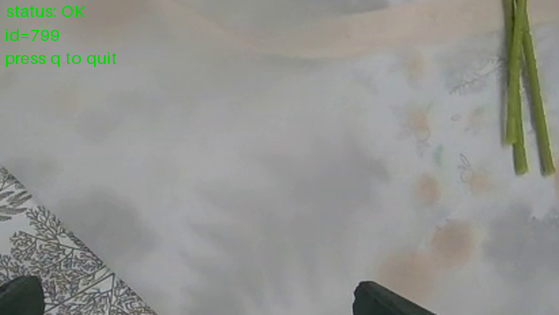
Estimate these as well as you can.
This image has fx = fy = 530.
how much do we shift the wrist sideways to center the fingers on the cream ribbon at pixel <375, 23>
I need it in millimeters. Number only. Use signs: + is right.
103

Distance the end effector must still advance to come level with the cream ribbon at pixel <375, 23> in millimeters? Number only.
212

